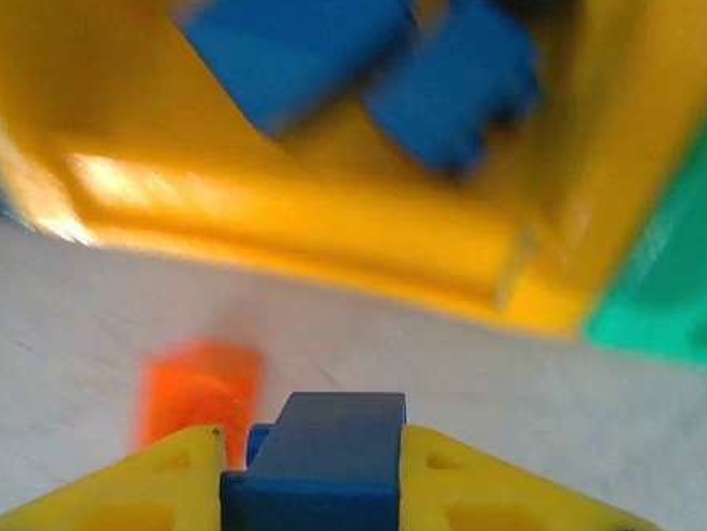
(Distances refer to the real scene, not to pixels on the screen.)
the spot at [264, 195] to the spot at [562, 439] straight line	9.6 cm
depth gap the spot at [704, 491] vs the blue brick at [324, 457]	7.5 cm
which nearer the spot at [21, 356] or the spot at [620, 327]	the spot at [620, 327]
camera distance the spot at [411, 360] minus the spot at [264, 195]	4.5 cm
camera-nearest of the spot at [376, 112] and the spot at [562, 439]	the spot at [376, 112]
